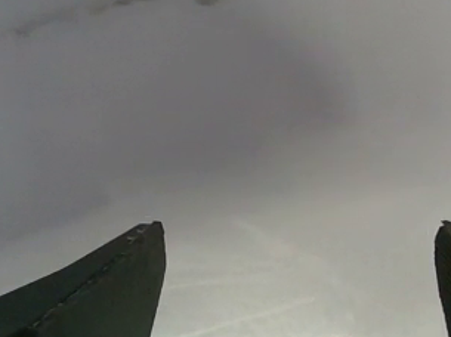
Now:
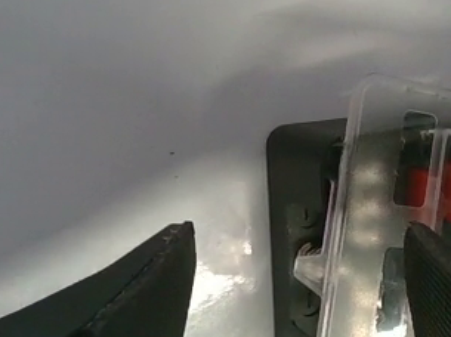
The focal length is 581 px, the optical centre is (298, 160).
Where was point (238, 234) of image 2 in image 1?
out of view
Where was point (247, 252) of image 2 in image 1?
out of view
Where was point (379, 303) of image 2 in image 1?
out of view
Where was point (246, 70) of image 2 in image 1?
out of view
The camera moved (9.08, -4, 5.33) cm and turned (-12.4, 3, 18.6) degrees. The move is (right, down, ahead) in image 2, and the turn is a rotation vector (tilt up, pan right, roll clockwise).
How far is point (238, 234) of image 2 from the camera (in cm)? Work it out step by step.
Match in image 1: out of view, so can't triangulate
Depth by eye ≈ 18.6 cm
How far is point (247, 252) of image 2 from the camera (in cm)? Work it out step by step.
Match in image 1: out of view, so can't triangulate
Depth by eye ≈ 18.9 cm
